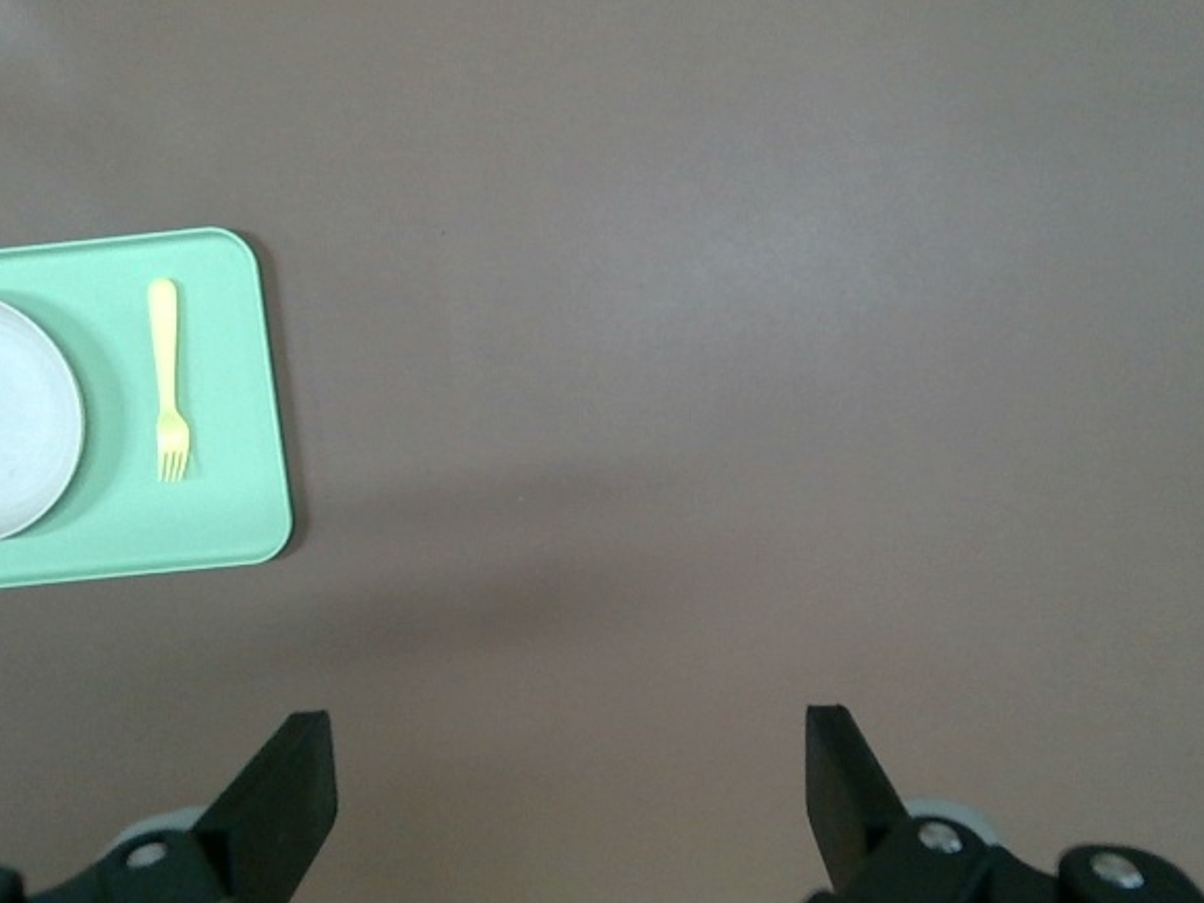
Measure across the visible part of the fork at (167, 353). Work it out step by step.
Physical size ≈ 15.8 cm
Opposite edges: (163, 278), (175, 479)
Size in pixels = √((175 − 163)² + (479 − 278)²) = 201 px
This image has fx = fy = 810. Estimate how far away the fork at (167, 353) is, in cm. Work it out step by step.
Depth = focal length × physical size ÷ size in pixels = 810 × 15.8 ÷ 201 = 63.7 cm
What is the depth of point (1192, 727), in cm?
64.9
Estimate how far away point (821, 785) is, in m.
0.135
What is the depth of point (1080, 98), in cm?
60.2
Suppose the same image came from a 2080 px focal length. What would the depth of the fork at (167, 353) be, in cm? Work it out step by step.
Depth = focal length × physical size ÷ size in pixels = 2080 × 15.8 ÷ 201 = 163.5 cm
